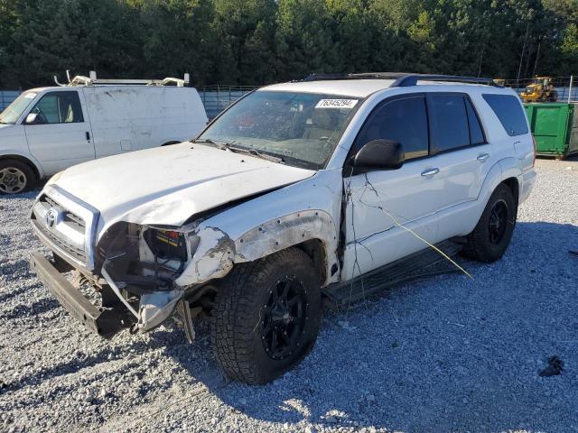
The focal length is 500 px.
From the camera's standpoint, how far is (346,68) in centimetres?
5338

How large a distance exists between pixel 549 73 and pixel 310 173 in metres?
70.6

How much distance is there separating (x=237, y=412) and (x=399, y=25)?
6158 cm

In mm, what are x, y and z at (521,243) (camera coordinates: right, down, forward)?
(2931, 336, 6309)

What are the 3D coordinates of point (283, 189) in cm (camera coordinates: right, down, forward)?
(-4, -17, 318)

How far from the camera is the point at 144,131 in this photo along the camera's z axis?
969 cm

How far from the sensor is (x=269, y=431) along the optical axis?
2842mm

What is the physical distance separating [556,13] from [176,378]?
247ft

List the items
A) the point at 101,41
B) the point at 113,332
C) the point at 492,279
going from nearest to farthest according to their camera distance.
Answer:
the point at 113,332 → the point at 492,279 → the point at 101,41

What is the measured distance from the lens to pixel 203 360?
3514mm

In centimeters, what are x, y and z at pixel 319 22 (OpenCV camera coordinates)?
(316, -2034, 5231)

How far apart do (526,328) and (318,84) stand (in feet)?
8.81

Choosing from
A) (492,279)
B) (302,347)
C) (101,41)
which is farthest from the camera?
(101,41)

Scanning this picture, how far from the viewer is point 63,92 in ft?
29.2

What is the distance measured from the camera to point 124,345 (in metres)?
3.65

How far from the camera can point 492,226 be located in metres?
5.52

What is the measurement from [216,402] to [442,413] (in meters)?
1.38

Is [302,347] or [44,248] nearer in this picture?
[302,347]

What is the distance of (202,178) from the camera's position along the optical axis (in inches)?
130

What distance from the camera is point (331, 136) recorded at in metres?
3.71

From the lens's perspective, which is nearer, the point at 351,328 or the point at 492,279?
the point at 351,328

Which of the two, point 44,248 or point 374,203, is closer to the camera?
point 374,203

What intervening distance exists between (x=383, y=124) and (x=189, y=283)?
209cm
